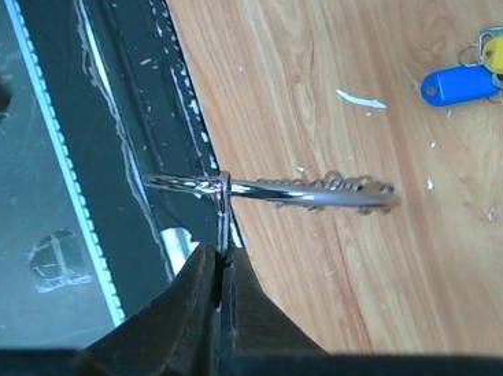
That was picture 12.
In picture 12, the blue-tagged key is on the right.
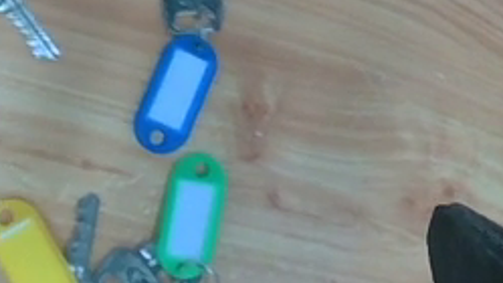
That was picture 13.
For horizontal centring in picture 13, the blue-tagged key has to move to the right.
